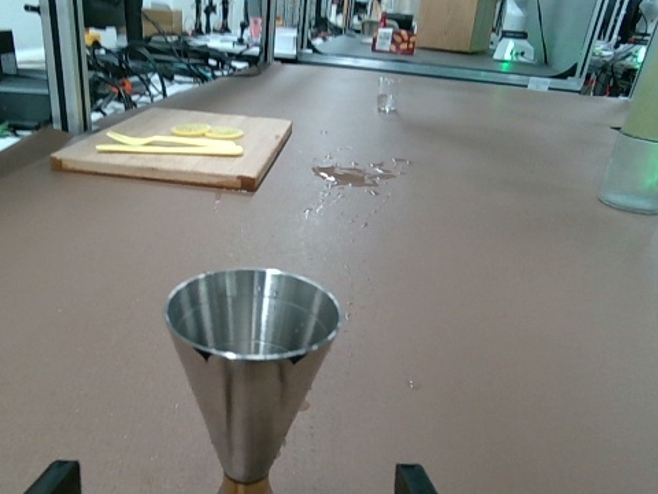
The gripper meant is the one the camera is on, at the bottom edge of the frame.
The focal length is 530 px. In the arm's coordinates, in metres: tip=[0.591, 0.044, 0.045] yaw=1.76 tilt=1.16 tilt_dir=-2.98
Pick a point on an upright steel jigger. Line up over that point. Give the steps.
Upright steel jigger: at (250, 417)
Where the gripper would land: (239, 487)
Error right in the image ≈ 0.003 m
Error up in the image ≈ -0.013 m (as if seen from straight overhead; perspective puts the point's pixel above the landing spot)
Image right, in the arm's axes = (cos(yaw), sin(yaw)) = (cos(1.76), sin(1.76)) = (-0.188, 0.982)
Image up, in the arm's axes = (-sin(yaw), cos(yaw)) = (-0.982, -0.188)
Move = error right * image right + error up * image up = 0.003 * (-0.188, 0.982) + (-0.013) * (-0.982, -0.188) = (0.012, 0.005) m
Target = tip + move = (0.591, 0.044) + (0.012, 0.005) = (0.603, 0.049) m
Distance to move = sqrt(0.012^2 + 0.005^2) = 0.013 m
Already lined up (within 0.02 m)? 0.013 < 0.02, so yes
